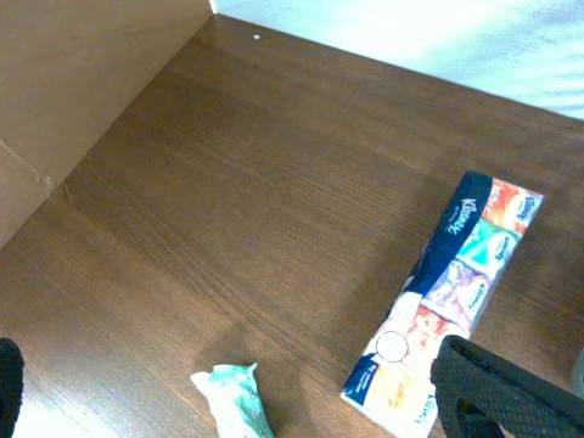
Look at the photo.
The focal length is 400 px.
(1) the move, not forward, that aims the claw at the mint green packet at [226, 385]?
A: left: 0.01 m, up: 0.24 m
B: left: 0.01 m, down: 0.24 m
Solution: B
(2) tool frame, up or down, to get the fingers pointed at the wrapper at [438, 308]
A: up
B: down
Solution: B
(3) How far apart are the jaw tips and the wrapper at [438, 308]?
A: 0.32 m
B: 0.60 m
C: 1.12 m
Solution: A
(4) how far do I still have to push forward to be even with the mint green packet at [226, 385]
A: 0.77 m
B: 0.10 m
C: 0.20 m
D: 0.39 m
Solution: C
